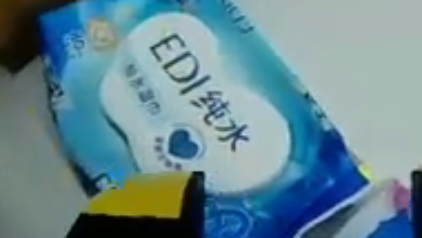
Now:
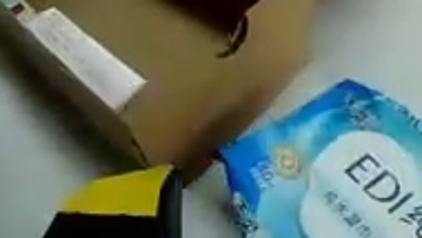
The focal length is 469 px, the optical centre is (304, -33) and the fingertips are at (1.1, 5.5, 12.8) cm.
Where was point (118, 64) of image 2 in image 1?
out of view
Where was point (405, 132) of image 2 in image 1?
[219, 17]
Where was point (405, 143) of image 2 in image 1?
[215, 28]
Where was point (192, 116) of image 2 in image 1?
out of view
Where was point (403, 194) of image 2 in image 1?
[199, 77]
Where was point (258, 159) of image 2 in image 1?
[72, 27]
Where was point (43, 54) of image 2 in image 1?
out of view
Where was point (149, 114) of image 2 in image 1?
out of view
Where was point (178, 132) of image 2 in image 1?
out of view
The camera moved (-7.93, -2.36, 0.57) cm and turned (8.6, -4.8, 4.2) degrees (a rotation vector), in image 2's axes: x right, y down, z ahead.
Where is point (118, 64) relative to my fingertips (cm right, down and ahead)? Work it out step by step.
In image 1: out of view, so can't triangulate
Estimated depth: about 26.1 cm
Right of the camera: about -11.2 cm
Down from the camera: about 5.8 cm
Offset = (right, down, depth) - fingertips = (-11.2, 5.8, 26.1) - (1.1, 5.5, 12.8) = (-12.3, 0.3, 13.3) cm
Is that point where the fingertips would close? no
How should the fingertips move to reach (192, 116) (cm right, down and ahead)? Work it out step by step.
In image 1: out of view, so can't triangulate
Estimated depth: about 24.2 cm
Right of the camera: about -6.2 cm
Down from the camera: about 8.2 cm
Offset = (right, down, depth) - fingertips = (-6.2, 8.2, 24.2) - (1.1, 5.5, 12.8) = (-7.3, 2.7, 11.4) cm
Is that point where the fingertips would close? no
